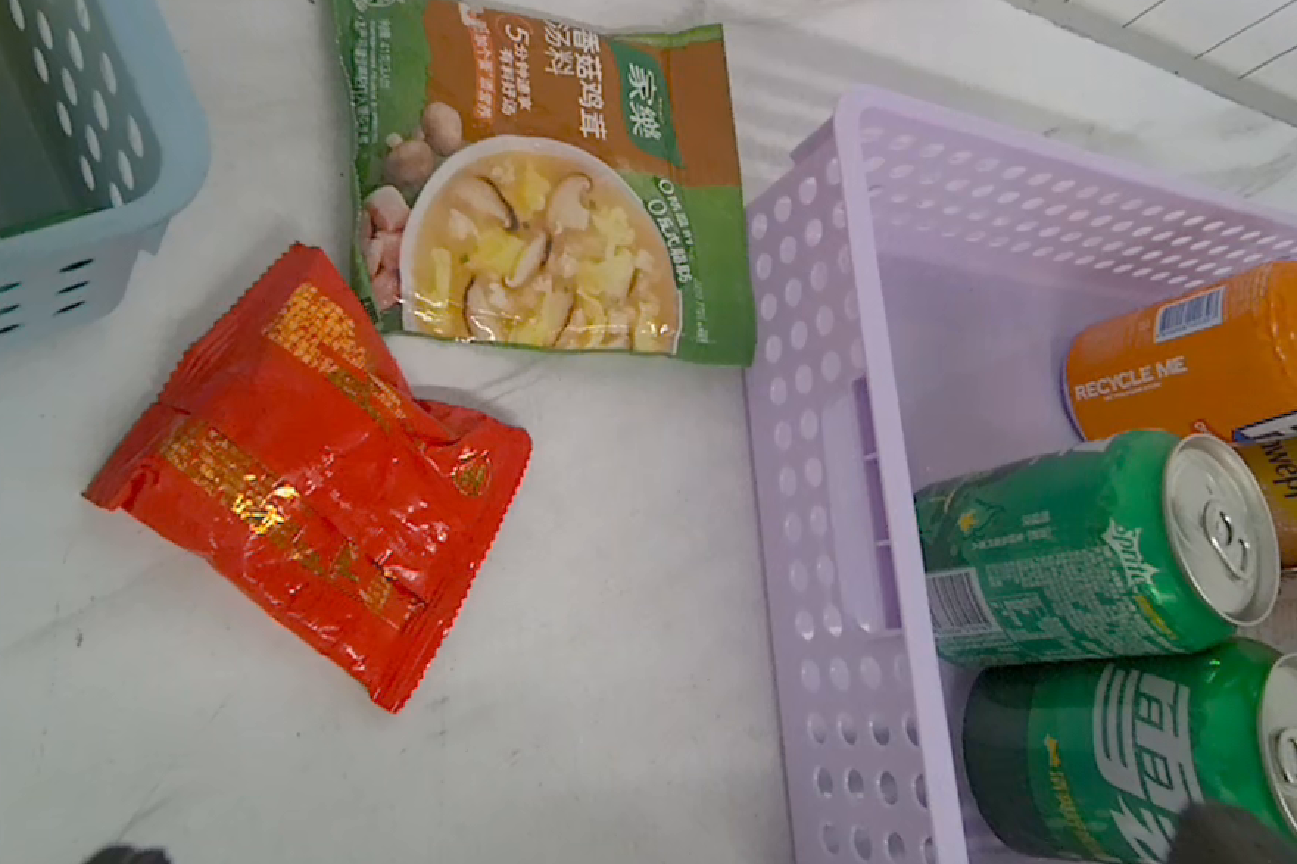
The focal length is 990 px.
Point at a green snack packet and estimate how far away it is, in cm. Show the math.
Position in the image: (542, 144)
Opposite edges: (523, 345), (553, 19)
Apparent size = √((553 - 523)² + (345 - 19)²) = 327 px
Real size ≈ 11.3 cm
Depth = focal length · real size / apparent size = 990 · 11.3 / 327 = 34.2 cm
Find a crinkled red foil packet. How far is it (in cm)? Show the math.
Position in the image: (336, 487)
Opposite edges: (182, 359), (478, 568)
Apparent size = √((478 - 182)² + (568 - 359)²) = 362 px
Real size ≈ 9.8 cm
Depth = focal length · real size / apparent size = 990 · 9.8 / 362 = 26.8 cm
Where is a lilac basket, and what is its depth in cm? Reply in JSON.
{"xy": [954, 243], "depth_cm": 42.7}
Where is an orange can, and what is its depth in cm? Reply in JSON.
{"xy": [1249, 359], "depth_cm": 38.2}
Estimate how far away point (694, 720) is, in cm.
32.3
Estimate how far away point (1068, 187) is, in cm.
38.8
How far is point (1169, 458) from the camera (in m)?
0.297
